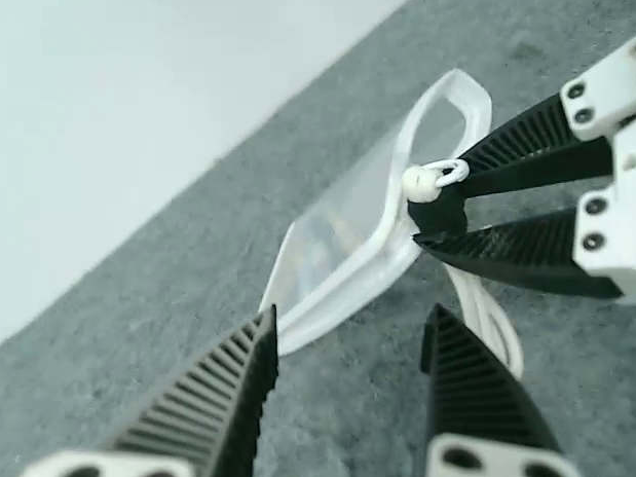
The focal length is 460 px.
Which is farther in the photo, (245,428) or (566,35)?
(566,35)

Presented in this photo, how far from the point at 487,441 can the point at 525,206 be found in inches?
10.94

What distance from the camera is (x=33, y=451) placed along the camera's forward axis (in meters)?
0.388

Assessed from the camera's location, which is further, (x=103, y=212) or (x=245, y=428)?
(x=103, y=212)

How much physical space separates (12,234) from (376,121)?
37.4 centimetres

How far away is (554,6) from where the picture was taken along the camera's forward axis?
1.398ft

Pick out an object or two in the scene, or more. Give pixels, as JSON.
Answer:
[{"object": "pouch", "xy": [340, 237]}]

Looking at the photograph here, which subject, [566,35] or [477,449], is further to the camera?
[566,35]

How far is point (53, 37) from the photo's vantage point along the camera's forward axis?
0.399 metres

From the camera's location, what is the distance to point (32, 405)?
16.53 inches

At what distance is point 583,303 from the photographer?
274 millimetres

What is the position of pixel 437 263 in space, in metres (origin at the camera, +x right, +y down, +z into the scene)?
(0.083, 0.017, 0.321)

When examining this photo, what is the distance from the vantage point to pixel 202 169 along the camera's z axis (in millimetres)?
550

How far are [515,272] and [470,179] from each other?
4.6cm

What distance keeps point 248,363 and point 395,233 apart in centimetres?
10.8

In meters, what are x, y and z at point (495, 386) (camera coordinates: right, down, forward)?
(0.034, 0.028, 0.089)

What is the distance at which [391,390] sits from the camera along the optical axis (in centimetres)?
28.6

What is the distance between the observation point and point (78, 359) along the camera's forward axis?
1.418 ft
